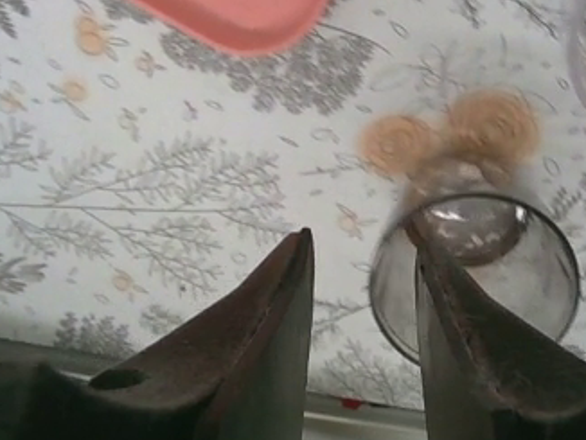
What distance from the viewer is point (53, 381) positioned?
0.130 feet

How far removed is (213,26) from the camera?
0.971 feet

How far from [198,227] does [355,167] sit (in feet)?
0.266

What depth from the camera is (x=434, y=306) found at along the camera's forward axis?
0.351 feet

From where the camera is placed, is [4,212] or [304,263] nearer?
[304,263]

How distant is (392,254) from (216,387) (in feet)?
0.579

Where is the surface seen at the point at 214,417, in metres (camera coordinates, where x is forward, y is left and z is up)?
(0.061, 0.006, -0.016)

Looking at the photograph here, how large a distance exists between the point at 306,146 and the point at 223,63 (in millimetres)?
51

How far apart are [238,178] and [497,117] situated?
0.119m

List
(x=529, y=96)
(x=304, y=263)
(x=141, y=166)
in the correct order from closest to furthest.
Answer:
(x=304, y=263)
(x=529, y=96)
(x=141, y=166)

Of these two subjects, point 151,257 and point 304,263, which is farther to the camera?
point 151,257

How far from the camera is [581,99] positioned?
0.284 m

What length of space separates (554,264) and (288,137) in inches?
5.19

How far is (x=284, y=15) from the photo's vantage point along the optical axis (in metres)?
0.290

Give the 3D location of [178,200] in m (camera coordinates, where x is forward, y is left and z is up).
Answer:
(0.338, 0.053, 0.010)

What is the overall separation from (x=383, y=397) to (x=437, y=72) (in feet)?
0.551

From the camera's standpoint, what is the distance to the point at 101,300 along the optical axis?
1.210 ft

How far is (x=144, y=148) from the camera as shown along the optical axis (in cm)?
33.1

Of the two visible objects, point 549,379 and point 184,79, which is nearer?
point 549,379

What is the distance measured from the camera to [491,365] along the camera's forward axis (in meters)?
0.081

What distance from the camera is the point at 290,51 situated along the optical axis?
0.300m

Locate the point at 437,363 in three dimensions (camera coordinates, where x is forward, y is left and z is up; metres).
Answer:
(0.101, -0.021, -0.020)

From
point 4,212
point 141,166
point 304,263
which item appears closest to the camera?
point 304,263
